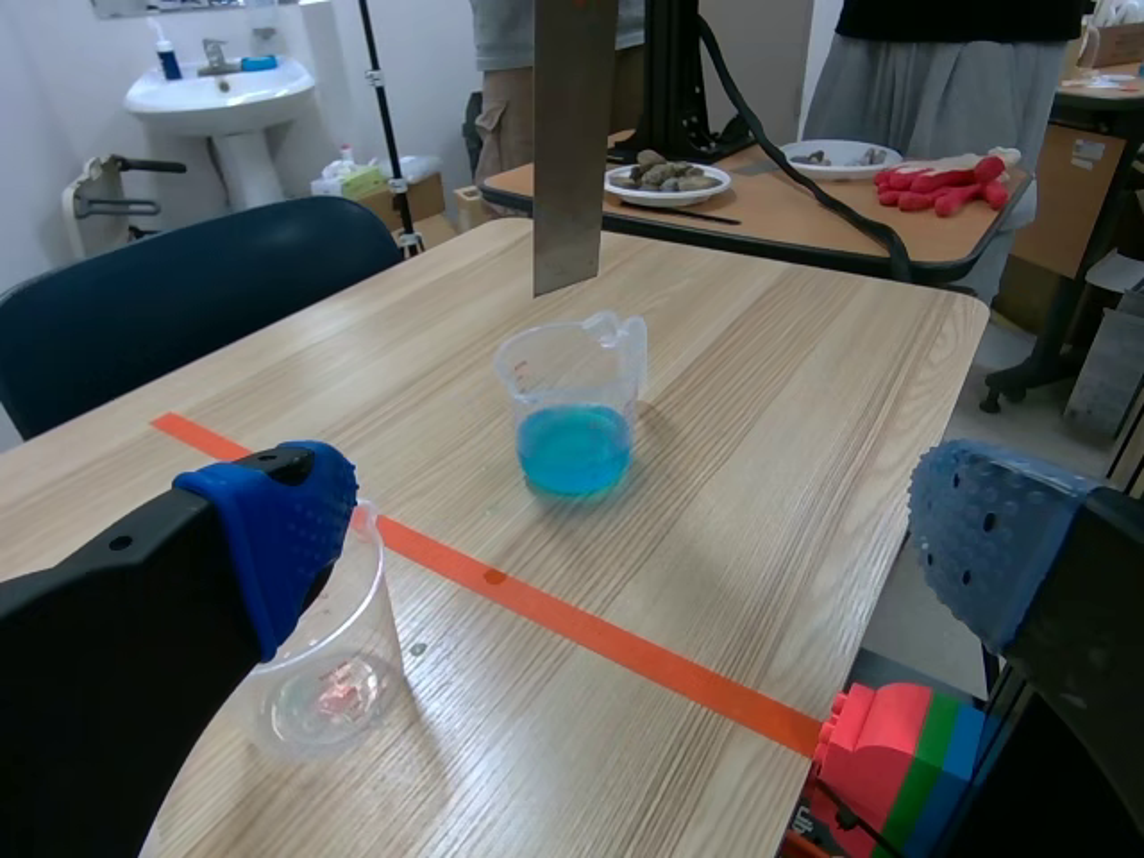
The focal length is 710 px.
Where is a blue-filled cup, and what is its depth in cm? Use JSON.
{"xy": [576, 404], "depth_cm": 41.7}
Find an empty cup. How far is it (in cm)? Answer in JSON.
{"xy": [340, 662], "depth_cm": 28.3}
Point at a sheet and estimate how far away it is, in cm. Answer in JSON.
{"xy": [576, 142], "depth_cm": 33.0}
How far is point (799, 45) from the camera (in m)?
2.750
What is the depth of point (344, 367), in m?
0.616
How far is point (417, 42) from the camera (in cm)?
247.5
